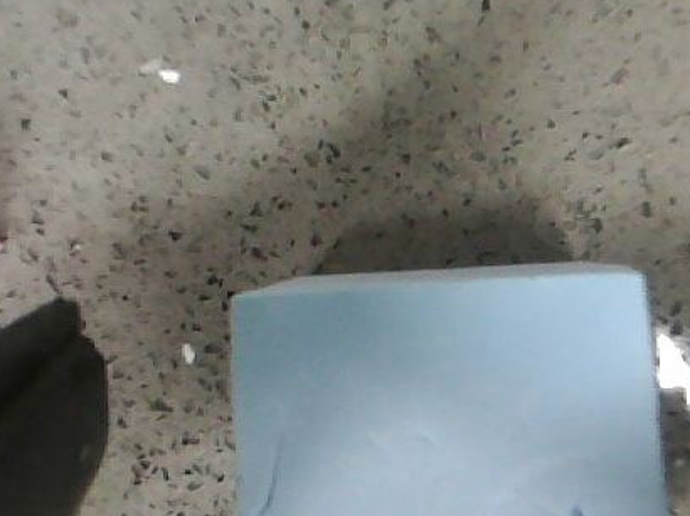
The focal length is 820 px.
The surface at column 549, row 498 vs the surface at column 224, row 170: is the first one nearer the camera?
yep

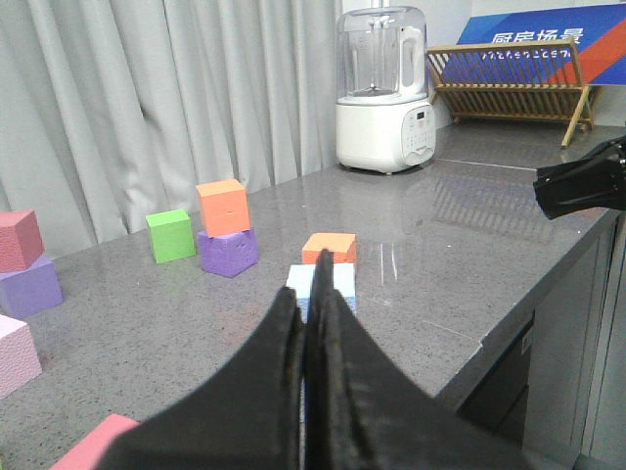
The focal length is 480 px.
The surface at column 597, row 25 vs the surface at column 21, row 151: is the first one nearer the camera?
nope

